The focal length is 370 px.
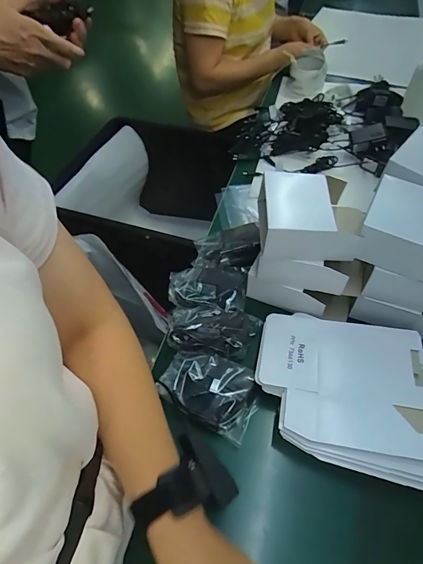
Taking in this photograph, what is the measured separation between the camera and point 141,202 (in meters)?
1.27

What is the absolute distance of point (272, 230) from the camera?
16.88 inches

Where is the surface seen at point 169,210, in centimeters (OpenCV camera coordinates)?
(-14.3, -24.0, 125.0)

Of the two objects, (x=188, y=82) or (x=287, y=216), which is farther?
(x=188, y=82)

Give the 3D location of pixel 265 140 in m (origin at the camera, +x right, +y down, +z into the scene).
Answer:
(0.114, -0.301, 0.787)

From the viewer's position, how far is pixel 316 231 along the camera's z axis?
426 mm

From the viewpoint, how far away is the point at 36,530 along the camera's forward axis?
21.5 cm

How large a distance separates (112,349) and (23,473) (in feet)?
0.46

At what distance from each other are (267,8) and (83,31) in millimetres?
643

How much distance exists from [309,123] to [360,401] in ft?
1.90

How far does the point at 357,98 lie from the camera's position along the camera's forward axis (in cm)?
83.1

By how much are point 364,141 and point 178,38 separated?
60.1cm

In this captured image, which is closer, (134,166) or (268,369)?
(268,369)

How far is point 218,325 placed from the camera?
1.623 ft

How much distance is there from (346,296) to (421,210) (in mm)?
145

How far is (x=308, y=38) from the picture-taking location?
975 mm

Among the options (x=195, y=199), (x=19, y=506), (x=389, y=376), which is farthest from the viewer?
(x=195, y=199)

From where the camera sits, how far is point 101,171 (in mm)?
1214

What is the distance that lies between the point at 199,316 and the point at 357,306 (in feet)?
0.71

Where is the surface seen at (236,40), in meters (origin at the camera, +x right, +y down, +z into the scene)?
(0.062, -0.607, 0.932)

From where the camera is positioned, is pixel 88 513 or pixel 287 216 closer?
pixel 88 513

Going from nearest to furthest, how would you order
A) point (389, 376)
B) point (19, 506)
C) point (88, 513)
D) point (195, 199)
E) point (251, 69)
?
point (19, 506) < point (88, 513) < point (389, 376) < point (251, 69) < point (195, 199)

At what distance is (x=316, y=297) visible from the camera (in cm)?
50.9
